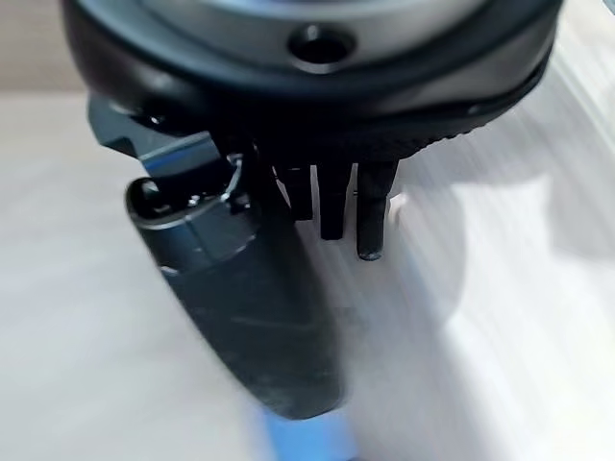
Is the spot at x=306, y=317 more distant from the camera than 50 mm?
=> yes
Is the spot at x=414, y=270 more distant from the camera than 300 mm?
=> no
Is the spot at x=460, y=45 more distant from the camera than 65 mm?
=> no
Is the spot at x=526, y=347 more distant from the camera than 300 mm?
=> no
Is the spot at x=445, y=328 more distant from the camera than 300 mm?
=> no
Is the spot at x=271, y=347 more distant from the camera than 33 mm?
=> yes
Tell me the distance from the viewpoint to the spot at x=554, y=318. Give it in mm.
=> approx. 120 mm
